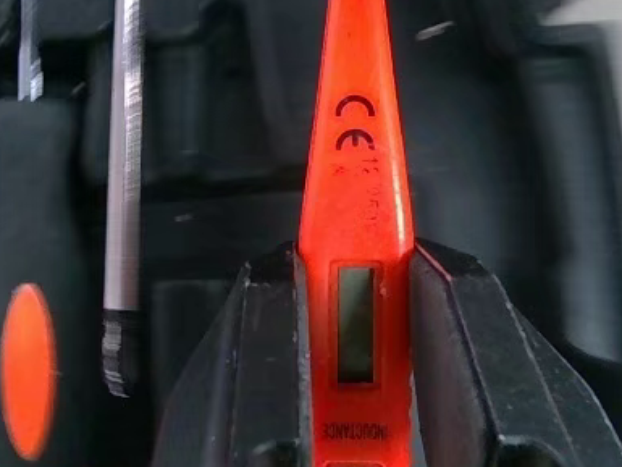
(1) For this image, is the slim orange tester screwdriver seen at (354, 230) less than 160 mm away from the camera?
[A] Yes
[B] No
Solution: A
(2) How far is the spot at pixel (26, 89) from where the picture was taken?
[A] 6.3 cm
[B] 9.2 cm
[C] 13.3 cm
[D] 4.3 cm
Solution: C
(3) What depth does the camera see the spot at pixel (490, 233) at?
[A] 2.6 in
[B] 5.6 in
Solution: B
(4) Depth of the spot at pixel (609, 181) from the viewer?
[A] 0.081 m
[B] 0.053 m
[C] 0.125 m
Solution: C
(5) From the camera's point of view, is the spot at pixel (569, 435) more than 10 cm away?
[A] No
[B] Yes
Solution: A
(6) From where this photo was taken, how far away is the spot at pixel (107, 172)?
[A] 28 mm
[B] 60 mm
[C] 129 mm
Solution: C
